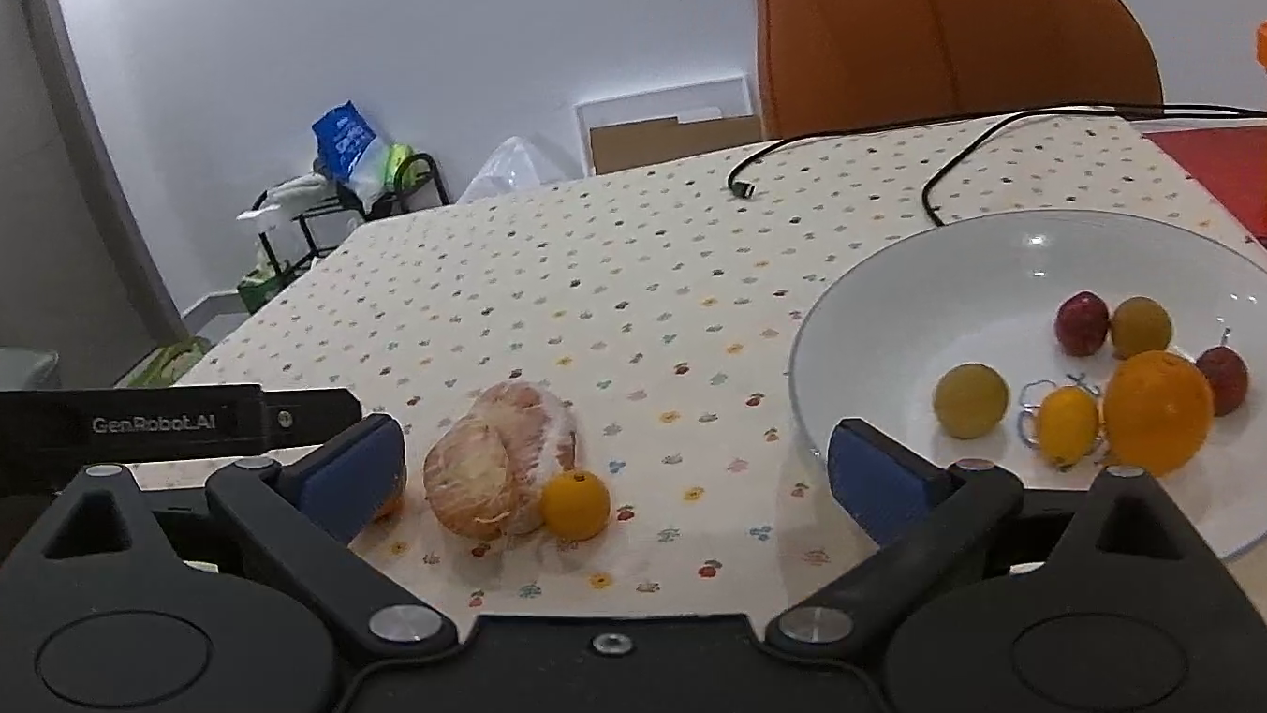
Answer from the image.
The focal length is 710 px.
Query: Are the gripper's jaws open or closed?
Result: The gripper's jaws are open.
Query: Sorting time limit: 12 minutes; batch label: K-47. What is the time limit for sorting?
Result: 12 minutes
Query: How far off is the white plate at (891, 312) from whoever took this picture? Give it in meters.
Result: 0.273
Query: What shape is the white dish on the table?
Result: The white dish is round.
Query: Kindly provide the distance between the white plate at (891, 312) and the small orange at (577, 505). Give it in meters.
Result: 0.147
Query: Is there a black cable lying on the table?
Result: Yes, a black cable is lying on the table.
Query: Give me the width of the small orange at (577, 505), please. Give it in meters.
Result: 0.026
